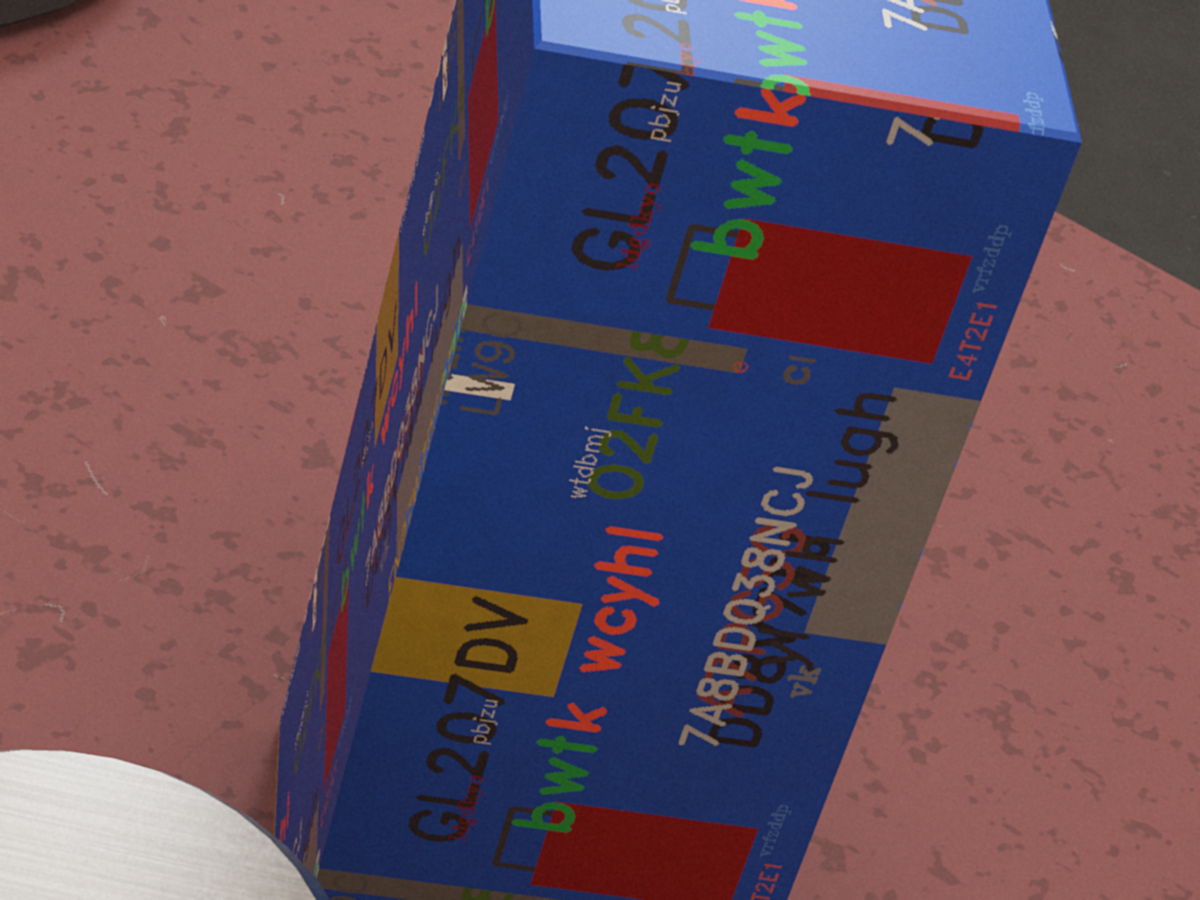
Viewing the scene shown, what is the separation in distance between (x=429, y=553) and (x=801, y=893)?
15.5 centimetres

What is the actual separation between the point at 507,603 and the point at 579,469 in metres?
0.026

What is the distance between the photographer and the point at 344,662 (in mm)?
533

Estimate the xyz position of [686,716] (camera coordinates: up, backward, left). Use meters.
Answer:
(-0.038, -0.508, -0.012)

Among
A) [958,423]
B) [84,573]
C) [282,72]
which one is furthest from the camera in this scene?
[282,72]

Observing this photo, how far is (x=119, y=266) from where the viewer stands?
0.703 metres

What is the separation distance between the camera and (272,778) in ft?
1.995

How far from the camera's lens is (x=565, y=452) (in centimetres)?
47.5

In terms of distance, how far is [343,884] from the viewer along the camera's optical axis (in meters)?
0.528

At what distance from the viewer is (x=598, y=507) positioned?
48.2 cm

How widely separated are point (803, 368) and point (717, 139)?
0.039 metres

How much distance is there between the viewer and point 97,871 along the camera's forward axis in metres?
0.436

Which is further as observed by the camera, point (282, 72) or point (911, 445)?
point (282, 72)

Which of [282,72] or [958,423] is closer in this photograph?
[958,423]

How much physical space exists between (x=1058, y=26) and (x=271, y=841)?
2.232 metres

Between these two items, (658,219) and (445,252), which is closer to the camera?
(658,219)

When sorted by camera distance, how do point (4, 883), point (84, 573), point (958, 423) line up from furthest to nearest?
point (84, 573) > point (958, 423) > point (4, 883)

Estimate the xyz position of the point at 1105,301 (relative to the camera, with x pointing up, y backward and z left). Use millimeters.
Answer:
(32, -771, -109)

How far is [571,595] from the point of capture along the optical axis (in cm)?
49.2

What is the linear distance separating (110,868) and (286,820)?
0.473 feet

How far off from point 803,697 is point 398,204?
0.846 ft

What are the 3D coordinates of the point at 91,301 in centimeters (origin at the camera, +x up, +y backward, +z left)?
(2.9, -69.3, 9.8)

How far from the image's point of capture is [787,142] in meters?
0.443
